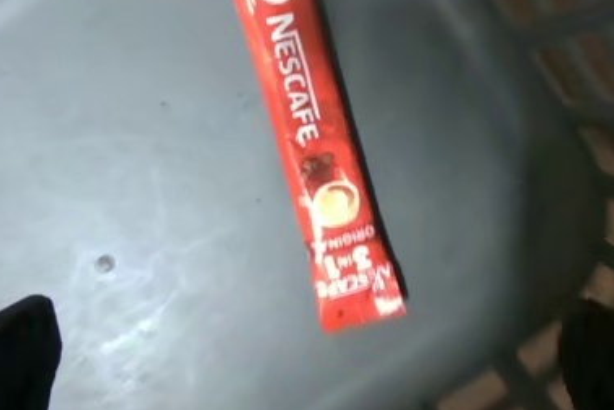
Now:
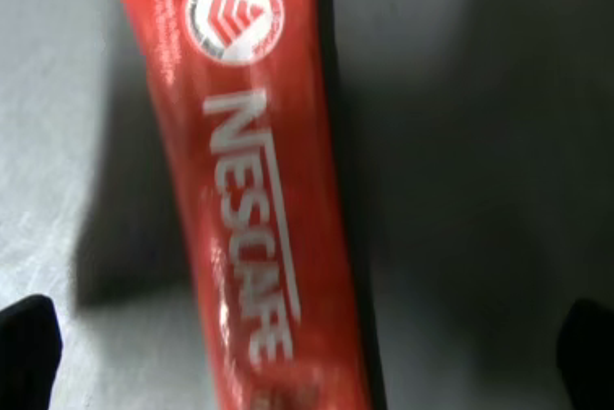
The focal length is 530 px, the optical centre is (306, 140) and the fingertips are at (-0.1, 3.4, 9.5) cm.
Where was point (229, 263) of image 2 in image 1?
[284, 91]
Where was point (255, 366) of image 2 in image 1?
[302, 144]
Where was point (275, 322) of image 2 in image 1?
[308, 121]
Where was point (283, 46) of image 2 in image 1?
out of view
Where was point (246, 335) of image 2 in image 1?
[295, 128]
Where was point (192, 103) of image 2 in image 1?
[262, 21]
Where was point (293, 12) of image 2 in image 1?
out of view
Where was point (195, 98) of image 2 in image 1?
[263, 18]
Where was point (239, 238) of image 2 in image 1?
[288, 79]
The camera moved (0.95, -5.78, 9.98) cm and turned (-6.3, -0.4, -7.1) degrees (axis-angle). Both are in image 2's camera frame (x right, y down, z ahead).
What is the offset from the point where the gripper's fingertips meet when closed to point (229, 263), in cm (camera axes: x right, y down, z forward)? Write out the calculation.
Same point in image 1: (284, 91)
Lens distortion: small
With the camera's turn undone = (284, 91) rotated by (6.3, 0.4, 7.1) degrees = (297, 29)
Disparity in y = 29 - 263 = -234 px
Pixels from centre = 29 - 140 = -111 px
Depth = (focal length · move down - pixels from centre · move ahead) / disparity = (530 · (-5.78) - (-111) · 9.98) / (-234) = (-3063.4 - (-1107.78)) / (-234) = -1955.62 / (-234) = 8.4 cm
Right of the camera = (x - centre x) · depth / focal length = (229 - 306) · 8.4 / 530 = -1.2 cm
Down from the camera = (y - centre y) · depth / focal length = (263 - 140) · 8.4 / 530 = 1.9 cm
From the fingertips = (right, down, depth) - fingertips = (-1.2, 1.9, 8.4) - (-0.1, 3.4, 9.5) = (-1.1, -1.5, -1.1) cm
Between the fingers? no
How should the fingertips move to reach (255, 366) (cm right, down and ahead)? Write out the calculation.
Same point in image 1: (302, 144)
Lens distortion: small
With the camera's turn undone = (302, 144) rotated by (6.3, 0.4, 7.1) degrees = (309, 85)
Disparity in y = 85 - 366 = -281 px
Pixels from centre = 85 - 140 = -55 px
Depth = (focal length · move down - pixels from centre · move ahead) / disparity = (530 · (-5.78) - (-55) · 9.98) / (-281) = (-3063.4 - (-548.9)) / (-281) = -2514.5 / (-281) = 8.9 cm
Right of the camera = (x - centre x) · depth / focal length = (255 - 306) · 8.9 / 530 = -0.9 cm
Down from the camera = (y - centre y) · depth / focal length = (366 - 140) · 8.9 / 530 = 3.8 cm
From the fingertips = (right, down, depth) - fingertips = (-0.9, 3.8, 8.9) - (-0.1, 3.4, 9.5) = (-0.8, 0.4, -0.6) cm
Between the fingers? yes
